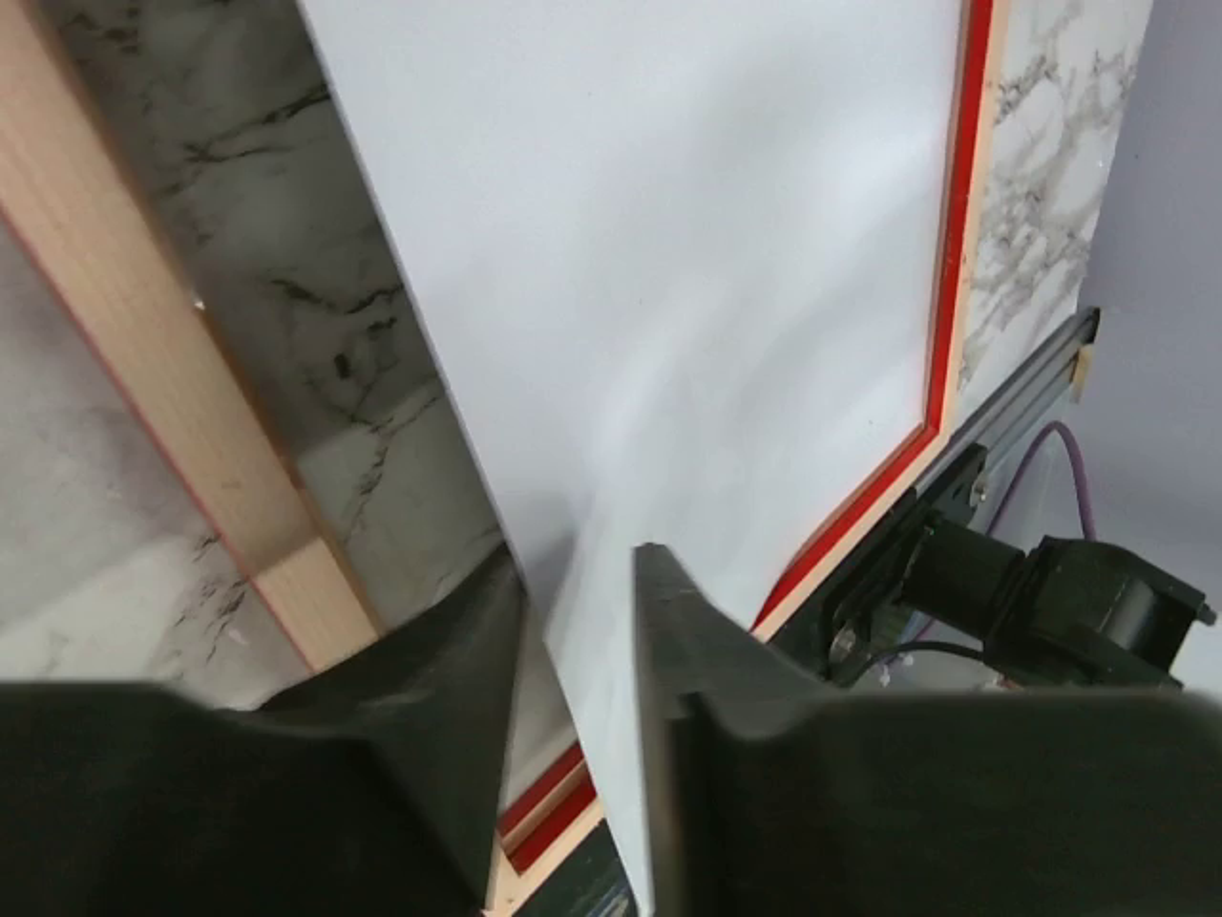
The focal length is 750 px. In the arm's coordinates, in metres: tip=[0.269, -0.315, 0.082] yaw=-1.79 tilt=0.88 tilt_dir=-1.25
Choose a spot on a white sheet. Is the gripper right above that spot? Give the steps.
White sheet: pixel (659, 211)
Where the gripper would land: (407, 463)
Error right in the image: about 0.077 m
Error up in the image: about 0.054 m
Image right, in the arm's axes = (cos(yaw), sin(yaw)) = (cos(-1.79), sin(-1.79)) = (-0.217, -0.976)
Image up, in the arm's axes = (-sin(yaw), cos(yaw)) = (0.976, -0.217)
Move = error right * image right + error up * image up = 0.077 * (-0.217, -0.976) + 0.054 * (0.976, -0.217) = (0.036, -0.087) m
Target = tip + move = (0.269, -0.315) + (0.036, -0.087) = (0.305, -0.402) m
Length of the move = sqrt(0.036^2 + (-0.087)^2) = 0.094 m
Lined up (within 0.02 m)? 0.094 >= 0.02, so no
